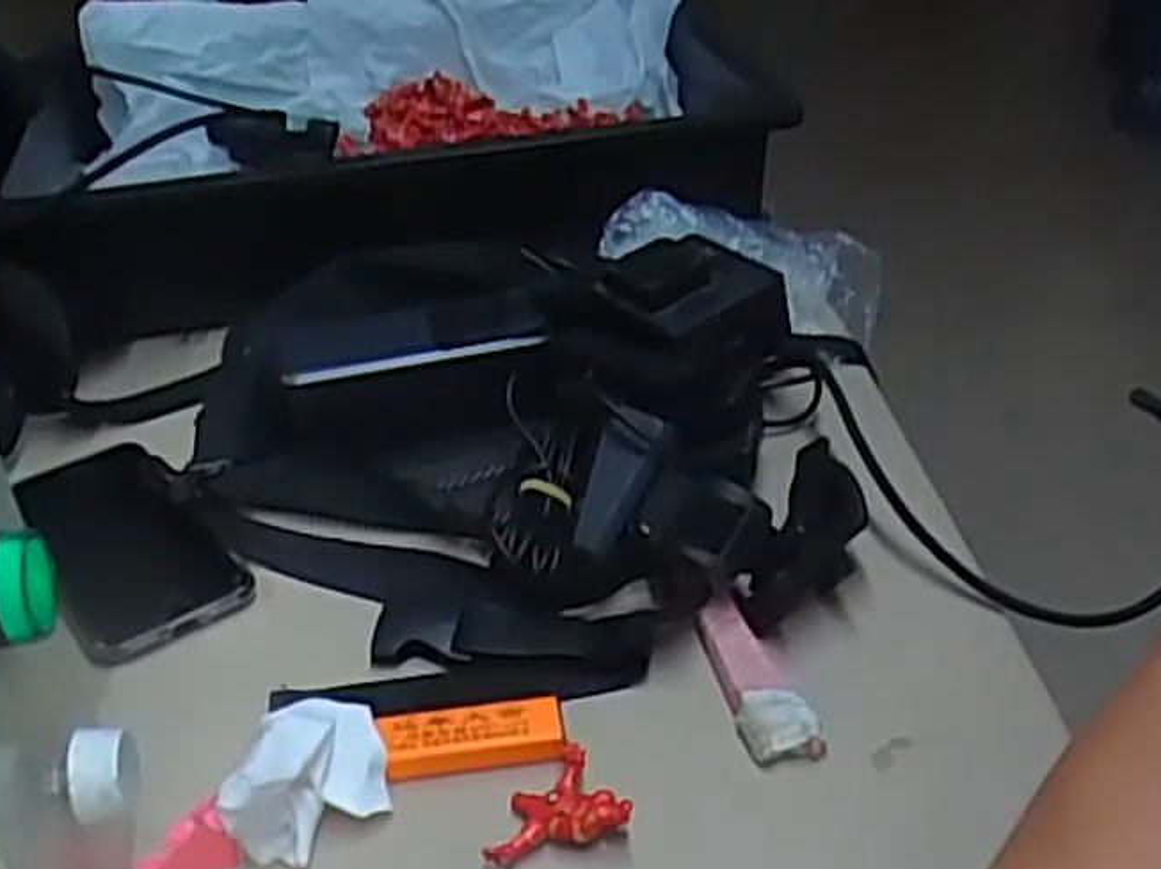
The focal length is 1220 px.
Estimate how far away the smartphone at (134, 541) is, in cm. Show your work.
Edge pixels: (91, 454), (177, 637)
Real span across the view ~ 8.8 cm
Apparent span = sqrt((177 - 91)**2 + (637 - 454)**2) = 202 px
Depth = focal length * real span / apparent span = 1220 * 8.8 / 202 = 53.1 cm
